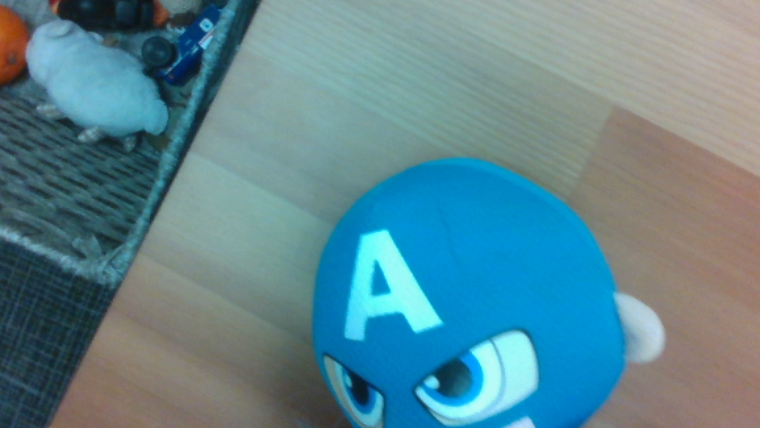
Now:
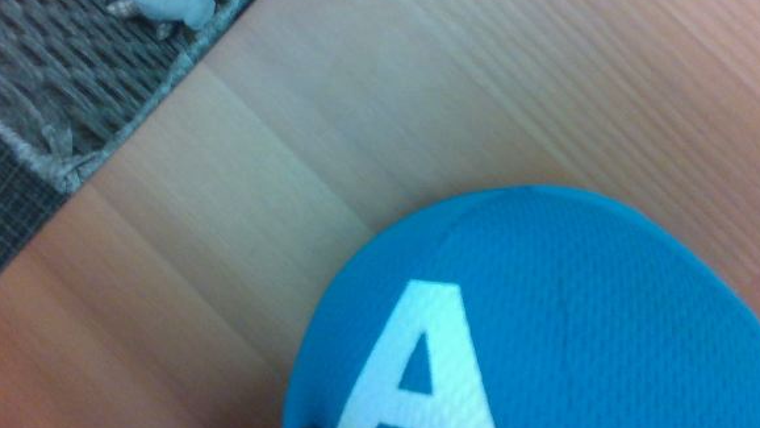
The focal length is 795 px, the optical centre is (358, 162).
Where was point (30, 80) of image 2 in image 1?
[47, 211]
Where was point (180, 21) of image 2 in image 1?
[142, 131]
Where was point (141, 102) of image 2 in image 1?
[134, 203]
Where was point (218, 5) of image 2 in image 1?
[170, 108]
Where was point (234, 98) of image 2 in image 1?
[218, 168]
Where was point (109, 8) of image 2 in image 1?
[80, 138]
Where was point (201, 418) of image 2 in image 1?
[260, 385]
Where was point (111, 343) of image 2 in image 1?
[185, 355]
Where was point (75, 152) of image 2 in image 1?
[103, 252]
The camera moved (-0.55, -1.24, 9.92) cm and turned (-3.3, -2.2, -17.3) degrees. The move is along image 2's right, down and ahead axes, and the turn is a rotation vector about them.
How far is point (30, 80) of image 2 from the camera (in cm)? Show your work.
Match in image 1: (47, 211)
Lens distortion: small
With the camera's turn undone = (47, 211) rotated by (3.3, 2.2, 17.3) degrees = (87, 77)
Parallax in x = 87 − 30 = 57 px
Pixels from centre = 87 − 358 = -271 px
Depth = (focal length × move right − pixels from centre × move ahead) / parallax = (795 × (-0.55) − (-271) × 9.92) / 57 = (-437.25 − (-2688.32)) / 57 = 2251.07 / 57 = 39.5 cm
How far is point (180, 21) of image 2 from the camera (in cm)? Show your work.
Match in image 1: (142, 131)
Lens distortion: small
With the camera's turn undone = (142, 131) rotated by (3.3, 2.2, 17.3) degrees = (198, 28)
Parallax in x = 198 − 180 = 18 px
Pixels from centre = 198 − 358 = -160 px
Depth = (focal length × move right − pixels from centre × move ahead) / parallax = (795 × (-0.55) − (-160) × 9.92) / 18 = (-437.25 − (-1587.2)) / 18 = 1149.95 / 18 = 63.9 cm
